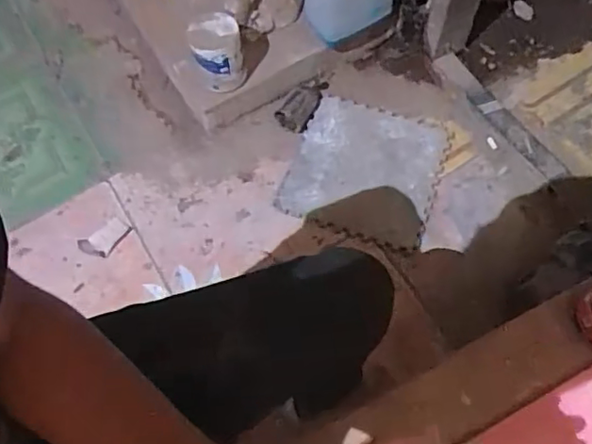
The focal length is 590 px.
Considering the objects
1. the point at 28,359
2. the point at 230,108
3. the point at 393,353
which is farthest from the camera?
the point at 230,108

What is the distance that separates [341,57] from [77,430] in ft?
3.429

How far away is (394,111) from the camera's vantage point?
4.179ft

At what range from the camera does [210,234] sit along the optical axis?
47.07 inches

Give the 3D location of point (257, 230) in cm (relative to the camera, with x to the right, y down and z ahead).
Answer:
(-7.8, 1.6, 119.7)

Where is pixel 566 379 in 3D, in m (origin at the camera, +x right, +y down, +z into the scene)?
(0.301, 0.174, 0.667)

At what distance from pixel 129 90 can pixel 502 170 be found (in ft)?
2.756

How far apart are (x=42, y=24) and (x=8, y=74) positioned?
0.553ft

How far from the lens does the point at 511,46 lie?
1.328m

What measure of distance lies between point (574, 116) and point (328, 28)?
1.852 ft

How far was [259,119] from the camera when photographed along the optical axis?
1.290 meters

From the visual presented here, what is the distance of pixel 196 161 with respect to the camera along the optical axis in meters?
1.266

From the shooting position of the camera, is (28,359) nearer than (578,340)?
Yes

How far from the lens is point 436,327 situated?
3.829 ft

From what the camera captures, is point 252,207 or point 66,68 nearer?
point 252,207

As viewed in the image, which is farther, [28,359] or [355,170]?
[355,170]

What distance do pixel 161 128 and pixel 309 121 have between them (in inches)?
12.95

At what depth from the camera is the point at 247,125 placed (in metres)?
1.292

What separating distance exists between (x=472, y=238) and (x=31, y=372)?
936 millimetres

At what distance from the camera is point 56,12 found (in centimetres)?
145.7

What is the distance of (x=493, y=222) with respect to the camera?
118.8 centimetres

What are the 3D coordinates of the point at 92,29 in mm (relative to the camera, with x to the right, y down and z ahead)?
(-502, -476, 1429)

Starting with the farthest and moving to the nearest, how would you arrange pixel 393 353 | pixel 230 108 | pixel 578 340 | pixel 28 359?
1. pixel 230 108
2. pixel 393 353
3. pixel 578 340
4. pixel 28 359
